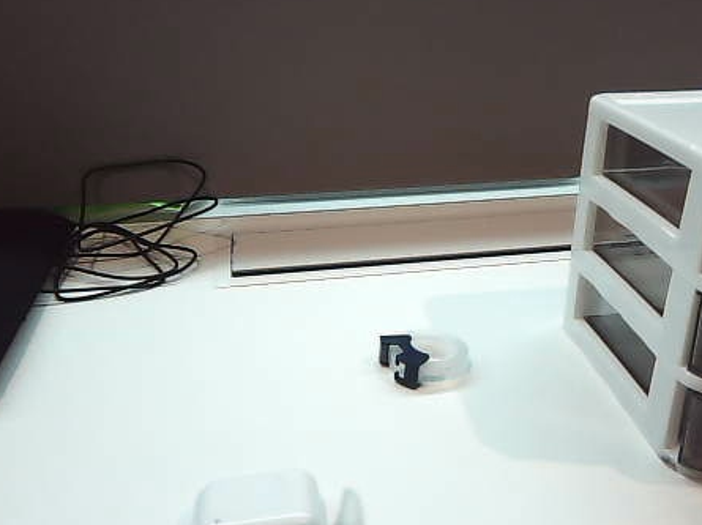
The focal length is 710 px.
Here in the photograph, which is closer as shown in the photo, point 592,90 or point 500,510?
point 500,510

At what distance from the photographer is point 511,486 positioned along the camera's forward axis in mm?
341

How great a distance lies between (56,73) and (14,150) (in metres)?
0.080

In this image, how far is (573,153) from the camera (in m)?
0.681

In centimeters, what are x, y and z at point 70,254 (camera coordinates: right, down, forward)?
(-21.2, -0.6, 55.8)

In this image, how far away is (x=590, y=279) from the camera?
426 mm

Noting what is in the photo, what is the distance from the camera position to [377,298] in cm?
51.6

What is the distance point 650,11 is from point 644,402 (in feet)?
1.337

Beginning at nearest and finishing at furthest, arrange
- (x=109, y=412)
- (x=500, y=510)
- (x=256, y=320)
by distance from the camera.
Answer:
1. (x=500, y=510)
2. (x=109, y=412)
3. (x=256, y=320)

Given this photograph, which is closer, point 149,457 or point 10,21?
point 149,457

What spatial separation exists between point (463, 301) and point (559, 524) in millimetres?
212

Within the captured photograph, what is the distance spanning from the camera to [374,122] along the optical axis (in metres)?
0.655

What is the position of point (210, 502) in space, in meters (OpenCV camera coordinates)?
(-0.060, 0.103, 0.311)

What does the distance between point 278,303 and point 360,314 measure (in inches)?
2.36

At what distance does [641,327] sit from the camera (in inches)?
14.34

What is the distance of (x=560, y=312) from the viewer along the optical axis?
49.5 cm

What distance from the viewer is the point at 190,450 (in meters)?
0.368
